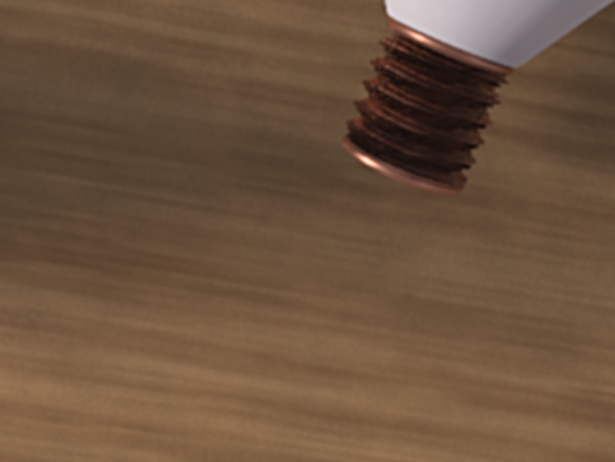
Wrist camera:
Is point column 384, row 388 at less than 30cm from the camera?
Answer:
yep
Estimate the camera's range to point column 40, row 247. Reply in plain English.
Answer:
23.4cm.
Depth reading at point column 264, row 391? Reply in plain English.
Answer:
Approximately 23.8cm.
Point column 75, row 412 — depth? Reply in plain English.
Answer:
Roughly 24.4cm.
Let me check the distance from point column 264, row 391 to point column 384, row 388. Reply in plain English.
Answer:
Somewhere around 2.7cm.
